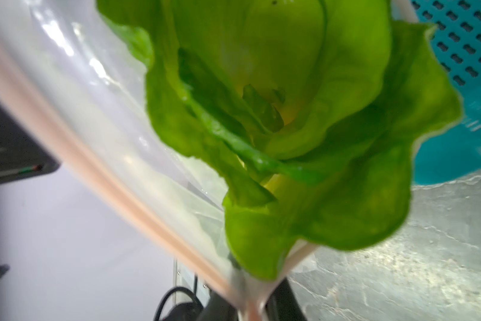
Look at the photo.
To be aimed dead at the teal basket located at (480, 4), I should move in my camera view up.
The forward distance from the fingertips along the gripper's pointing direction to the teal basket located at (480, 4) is thirteen centimetres.
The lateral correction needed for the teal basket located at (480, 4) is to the right.
